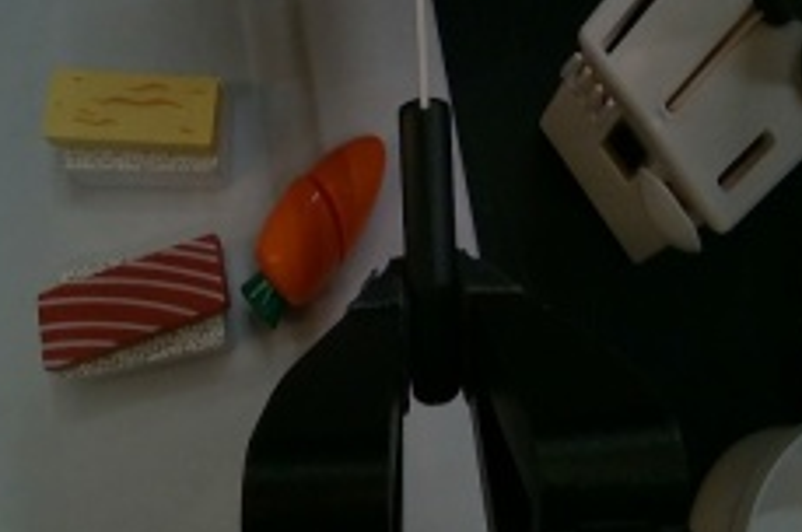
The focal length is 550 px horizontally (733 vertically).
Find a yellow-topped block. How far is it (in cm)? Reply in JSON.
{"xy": [113, 110], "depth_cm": 26.2}
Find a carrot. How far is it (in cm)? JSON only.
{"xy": [323, 211], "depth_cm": 25.3}
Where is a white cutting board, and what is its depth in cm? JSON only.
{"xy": [96, 519], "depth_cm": 24.8}
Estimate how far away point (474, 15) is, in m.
0.32
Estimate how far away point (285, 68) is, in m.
0.30
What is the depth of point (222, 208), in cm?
28.4
